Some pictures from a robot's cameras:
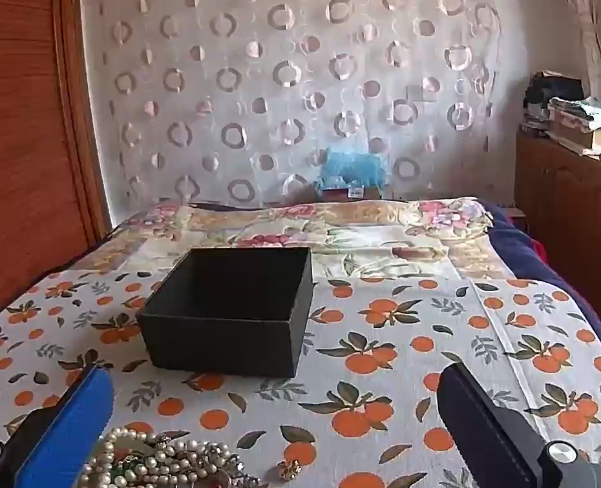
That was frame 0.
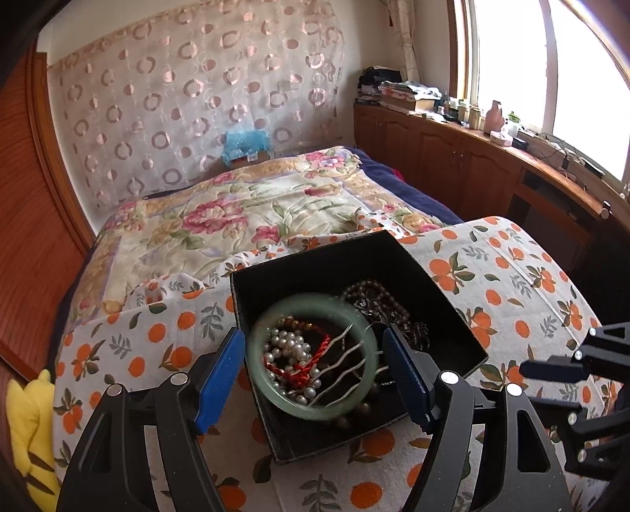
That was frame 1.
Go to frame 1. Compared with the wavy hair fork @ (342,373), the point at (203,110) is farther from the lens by 1.22 m.
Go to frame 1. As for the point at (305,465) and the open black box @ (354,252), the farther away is the open black box @ (354,252).
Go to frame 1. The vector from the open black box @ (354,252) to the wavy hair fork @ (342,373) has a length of 0.09 m.
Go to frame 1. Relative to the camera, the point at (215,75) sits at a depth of 1.22 m.
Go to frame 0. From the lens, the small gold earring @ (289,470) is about 0.22 m away.
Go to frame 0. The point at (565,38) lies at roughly 1.71 m from the camera.
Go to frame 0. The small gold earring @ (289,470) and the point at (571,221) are 1.79 m apart.
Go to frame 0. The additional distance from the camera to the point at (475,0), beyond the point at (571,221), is 0.23 m.
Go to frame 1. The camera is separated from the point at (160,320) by 0.20 m.
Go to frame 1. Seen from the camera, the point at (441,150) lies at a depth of 1.19 m.
